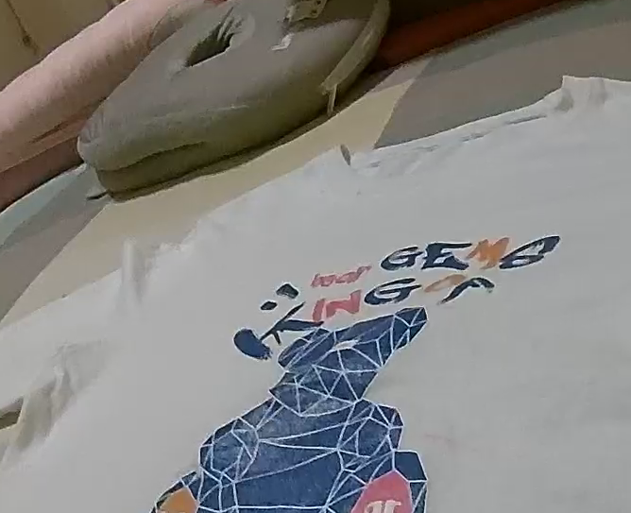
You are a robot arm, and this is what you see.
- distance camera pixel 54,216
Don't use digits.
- Eighty-two centimetres
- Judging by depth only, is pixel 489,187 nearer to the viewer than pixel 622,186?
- No
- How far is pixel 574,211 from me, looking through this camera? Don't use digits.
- Twenty-eight centimetres
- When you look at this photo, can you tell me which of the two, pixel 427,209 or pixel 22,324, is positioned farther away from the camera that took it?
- Pixel 22,324
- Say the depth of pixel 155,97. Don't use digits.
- Sixty-five centimetres
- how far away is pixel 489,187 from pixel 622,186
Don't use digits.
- Seven centimetres
